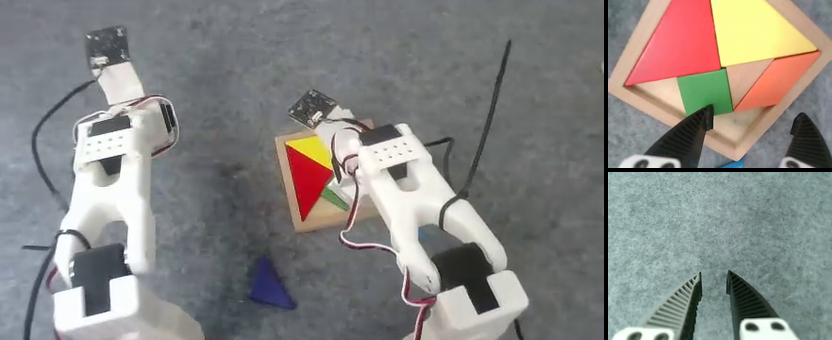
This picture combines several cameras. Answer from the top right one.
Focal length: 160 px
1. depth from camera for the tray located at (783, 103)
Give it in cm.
12.8
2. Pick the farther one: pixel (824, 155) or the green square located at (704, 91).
green square located at (704, 91)
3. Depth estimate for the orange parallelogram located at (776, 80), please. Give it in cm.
12.2
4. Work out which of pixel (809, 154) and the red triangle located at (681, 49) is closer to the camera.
pixel (809, 154)
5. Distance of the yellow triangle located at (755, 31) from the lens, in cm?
10.9
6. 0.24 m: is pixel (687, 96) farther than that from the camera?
No.
